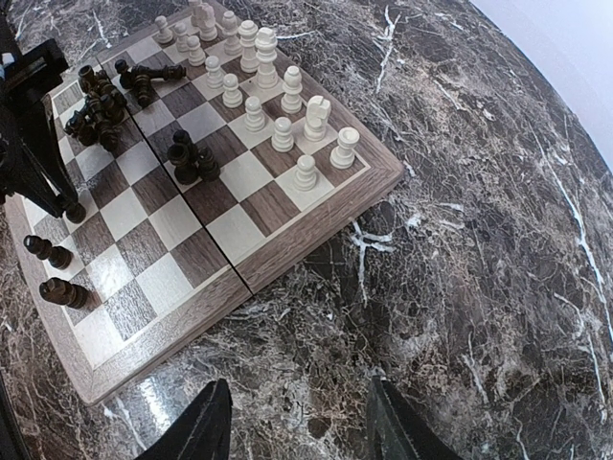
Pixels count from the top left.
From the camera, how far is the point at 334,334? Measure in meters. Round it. 0.22 meters.
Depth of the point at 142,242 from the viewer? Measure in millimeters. 205 millimeters.
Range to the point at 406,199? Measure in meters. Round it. 0.25 meters.
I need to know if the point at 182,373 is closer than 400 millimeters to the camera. Yes.
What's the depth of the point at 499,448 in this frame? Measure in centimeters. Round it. 19 centimeters.
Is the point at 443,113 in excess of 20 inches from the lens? No.
